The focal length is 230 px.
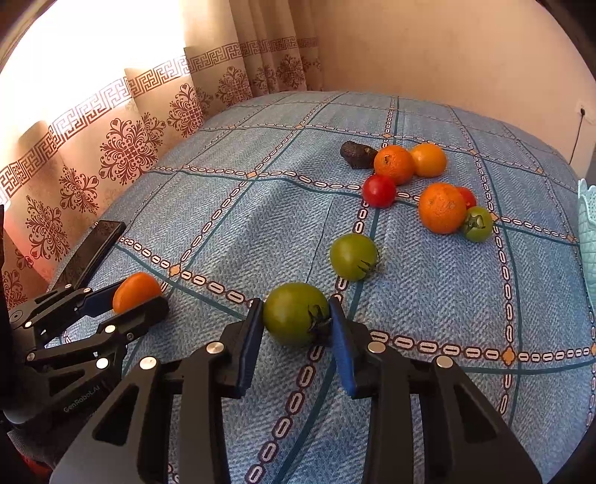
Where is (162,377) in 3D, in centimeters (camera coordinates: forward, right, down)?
(6.2, -4.8, 4.8)

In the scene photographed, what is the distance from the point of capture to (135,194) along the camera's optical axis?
0.262 metres

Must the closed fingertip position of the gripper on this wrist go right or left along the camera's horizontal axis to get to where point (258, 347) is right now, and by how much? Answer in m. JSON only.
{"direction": "left", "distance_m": 0.018}

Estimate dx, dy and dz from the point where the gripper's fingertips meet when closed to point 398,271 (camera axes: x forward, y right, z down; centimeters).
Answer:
(0.9, 6.6, -1.9)

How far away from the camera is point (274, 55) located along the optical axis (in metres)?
0.605

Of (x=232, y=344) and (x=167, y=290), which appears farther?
(x=167, y=290)

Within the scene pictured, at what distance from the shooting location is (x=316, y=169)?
0.224m

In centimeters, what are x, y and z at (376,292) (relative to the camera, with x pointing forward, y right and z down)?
(13.4, 5.0, 2.9)

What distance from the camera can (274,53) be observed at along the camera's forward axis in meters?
0.596

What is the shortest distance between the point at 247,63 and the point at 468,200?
66.9 cm

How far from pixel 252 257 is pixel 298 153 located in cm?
14.3

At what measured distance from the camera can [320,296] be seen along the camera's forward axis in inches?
4.41

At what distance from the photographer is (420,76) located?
2.357 ft

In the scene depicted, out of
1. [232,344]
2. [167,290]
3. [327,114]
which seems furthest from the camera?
[327,114]

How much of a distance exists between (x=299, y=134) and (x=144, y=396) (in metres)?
0.310

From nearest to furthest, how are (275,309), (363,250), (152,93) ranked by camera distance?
(275,309), (363,250), (152,93)

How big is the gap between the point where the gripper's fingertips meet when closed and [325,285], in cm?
2.6

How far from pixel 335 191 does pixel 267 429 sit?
0.188 m

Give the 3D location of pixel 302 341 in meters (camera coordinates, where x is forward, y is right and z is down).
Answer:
(0.106, 0.003, 0.047)

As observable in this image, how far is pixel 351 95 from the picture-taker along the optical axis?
410mm

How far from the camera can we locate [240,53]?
44.1 centimetres

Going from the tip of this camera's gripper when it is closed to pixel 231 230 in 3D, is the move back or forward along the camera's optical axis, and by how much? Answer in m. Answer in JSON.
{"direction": "forward", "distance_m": 0.054}

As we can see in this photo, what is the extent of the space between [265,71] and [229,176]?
58.6 centimetres

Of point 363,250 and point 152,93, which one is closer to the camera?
point 363,250

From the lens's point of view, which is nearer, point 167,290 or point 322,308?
point 322,308

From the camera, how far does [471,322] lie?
0.106 m

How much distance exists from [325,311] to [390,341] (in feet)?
0.145
